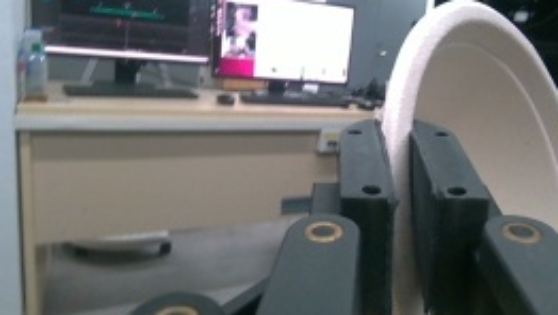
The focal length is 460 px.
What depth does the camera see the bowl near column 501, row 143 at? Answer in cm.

19.5

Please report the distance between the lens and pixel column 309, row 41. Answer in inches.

79.6

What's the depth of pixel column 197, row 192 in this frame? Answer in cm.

164.9

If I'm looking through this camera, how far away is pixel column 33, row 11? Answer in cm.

168.5

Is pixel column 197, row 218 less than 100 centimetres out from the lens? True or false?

false

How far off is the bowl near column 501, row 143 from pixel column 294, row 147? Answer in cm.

153.3

